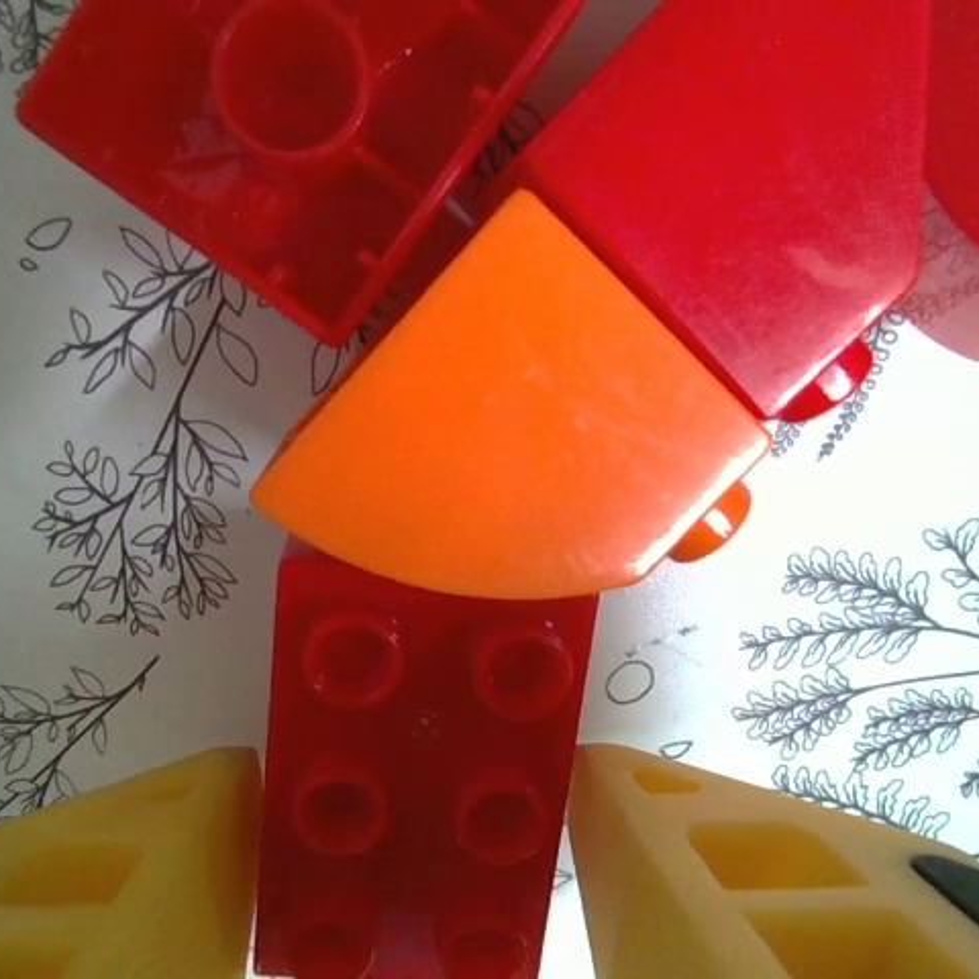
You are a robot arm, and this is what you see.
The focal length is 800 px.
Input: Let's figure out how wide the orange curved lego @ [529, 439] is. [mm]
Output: 28 millimeters.
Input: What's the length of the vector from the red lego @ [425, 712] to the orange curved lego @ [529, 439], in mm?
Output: 32 millimeters.
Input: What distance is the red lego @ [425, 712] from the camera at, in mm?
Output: 79 millimeters.
